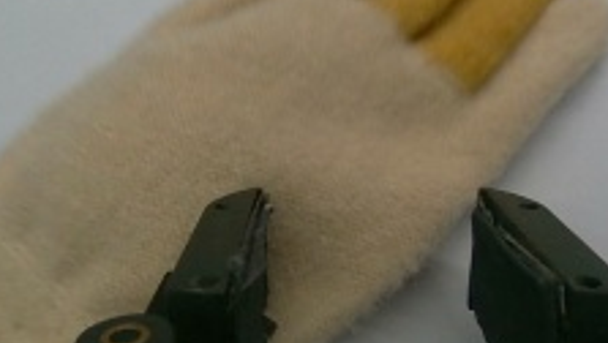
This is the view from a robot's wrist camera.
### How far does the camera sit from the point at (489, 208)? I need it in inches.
3.8 inches

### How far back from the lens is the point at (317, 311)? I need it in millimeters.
110 millimeters

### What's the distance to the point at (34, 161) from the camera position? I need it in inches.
5.7 inches

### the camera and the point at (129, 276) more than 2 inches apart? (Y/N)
Y

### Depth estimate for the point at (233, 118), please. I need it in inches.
5.7 inches

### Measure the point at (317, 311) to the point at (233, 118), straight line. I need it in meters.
0.056 meters

